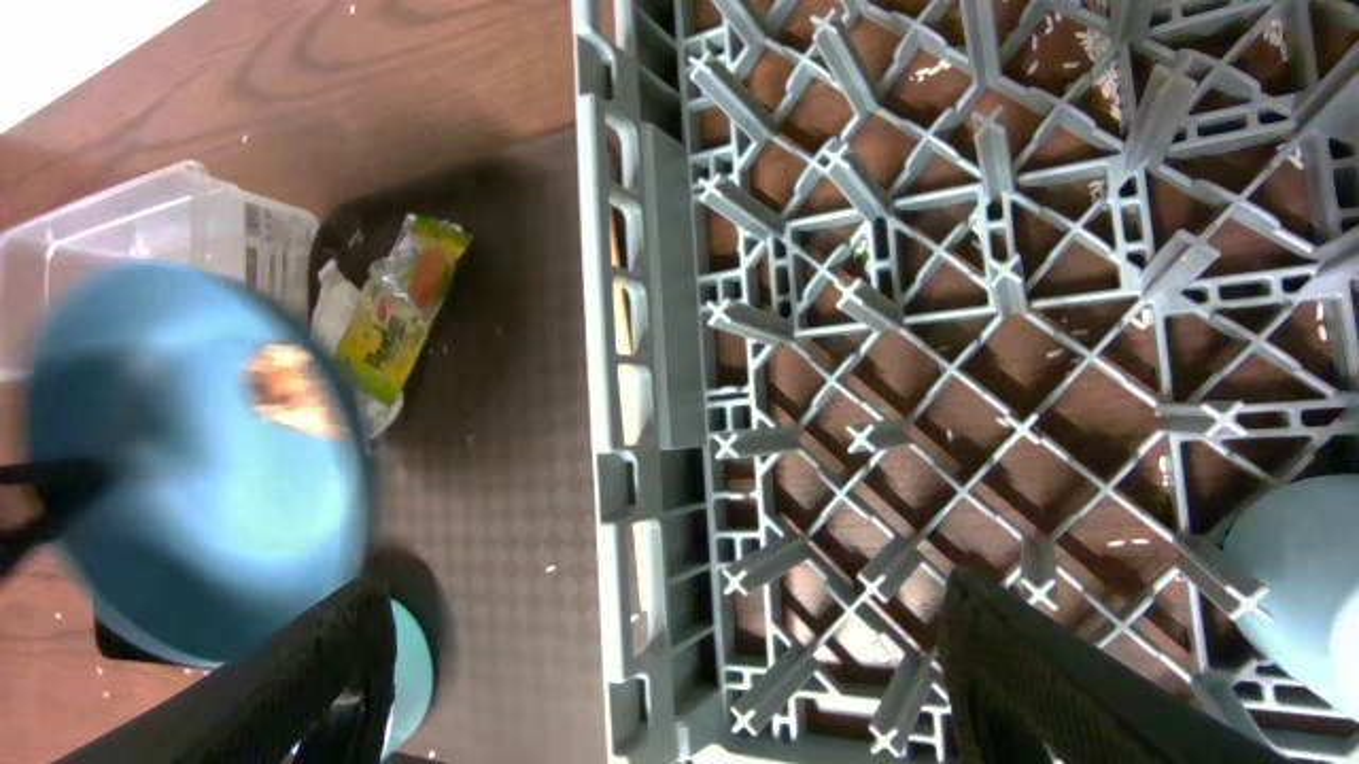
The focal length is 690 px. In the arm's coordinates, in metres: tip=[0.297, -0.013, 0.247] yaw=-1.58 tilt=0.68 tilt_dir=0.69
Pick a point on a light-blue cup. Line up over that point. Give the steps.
Light-blue cup: at (1289, 544)
Spot straight below the gripper: (927, 491)
Gap right in the image ≈ 0.114 m
Gap up in the image ≈ -0.007 m
Image right, in the arm's axes = (cos(yaw), sin(yaw)) = (cos(-1.58), sin(-1.58)) = (-0.009, -1.000)
Image up, in the arm's axes = (-sin(yaw), cos(yaw)) = (1.000, -0.009)
Move = gap right × image right + gap up × image up = 0.114 × (-0.009, -1.000) + (-0.007) × (1.000, -0.009) = (-0.008, -0.114) m
New position = tip + move = (0.297, -0.013) + (-0.008, -0.114) = (0.289, -0.127) m
Distance to move = √((-0.008)² + (-0.114)²) = 0.114 m
Lined up before moving (within 0.02 m)? 0.114 ≥ 0.02, so no
